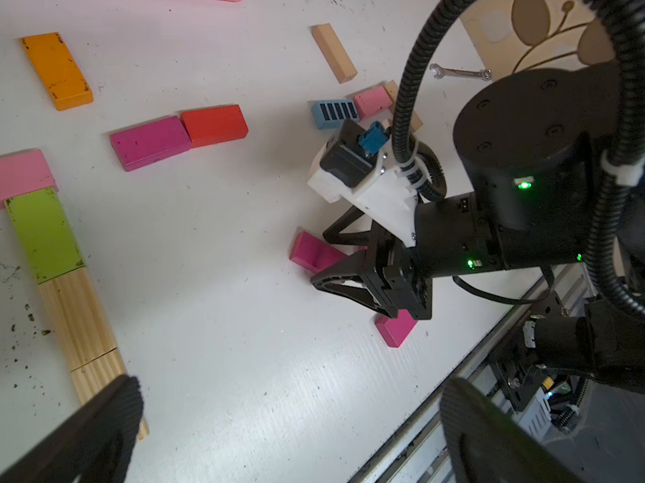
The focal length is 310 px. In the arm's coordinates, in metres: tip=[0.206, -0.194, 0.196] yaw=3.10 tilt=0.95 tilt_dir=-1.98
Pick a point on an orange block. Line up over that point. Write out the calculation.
Orange block: at (48, 51)
Spot straight below the gripper: (191, 367)
Error right in the image ≈ -0.143 m
Error up in the image ≈ 0.221 m
Image right, in the arm's axes = (cos(yaw), sin(yaw)) = (cos(3.10), sin(3.10)) = (-0.999, 0.042)
Image up, in the arm's axes = (-sin(yaw), cos(yaw)) = (-0.042, -0.999)
Move = error right × image right + error up × image up = -0.143 × (-0.999, 0.042) + 0.221 × (-0.042, -0.999) = (0.134, -0.227) m
New position = tip + move = (0.206, -0.194) + (0.134, -0.227) = (0.340, -0.421) m
Distance to move = √(0.134² + (-0.227)²) = 0.264 m
Lined up before the move (within 0.02 m)? 0.264 ≥ 0.02, so no
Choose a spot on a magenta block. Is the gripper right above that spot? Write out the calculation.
Magenta block: at (143, 144)
Spot straight below the gripper: (191, 367)
Error right in the image ≈ -0.063 m
Error up in the image ≈ 0.165 m
Image right, in the arm's axes = (cos(yaw), sin(yaw)) = (cos(3.10), sin(3.10)) = (-0.999, 0.042)
Image up, in the arm's axes = (-sin(yaw), cos(yaw)) = (-0.042, -0.999)
Move = error right × image right + error up × image up = -0.063 × (-0.999, 0.042) + 0.165 × (-0.042, -0.999) = (0.056, -0.167) m
New position = tip + move = (0.206, -0.194) + (0.056, -0.167) = (0.262, -0.361) m
Distance to move = √(0.056² + (-0.167)²) = 0.176 m
Lined up (within 0.02 m)? 0.176 ≥ 0.02, so no
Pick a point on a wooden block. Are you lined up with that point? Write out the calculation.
Wooden block: at (323, 34)
Spot straight below the gripper: (191, 367)
Error right in the image ≈ 0.118 m
Error up in the image ≈ 0.371 m
Image right, in the arm's axes = (cos(yaw), sin(yaw)) = (cos(3.10), sin(3.10)) = (-0.999, 0.042)
Image up, in the arm's axes = (-sin(yaw), cos(yaw)) = (-0.042, -0.999)
Move = error right × image right + error up × image up = 0.118 × (-0.999, 0.042) + 0.371 × (-0.042, -0.999) = (-0.133, -0.366) m
New position = tip + move = (0.206, -0.194) + (-0.133, -0.366) = (0.073, -0.560) m
Distance to move = √((-0.133)² + (-0.366)²) = 0.389 m
Lined up (within 0.02 m)? 0.389 ≥ 0.02, so no
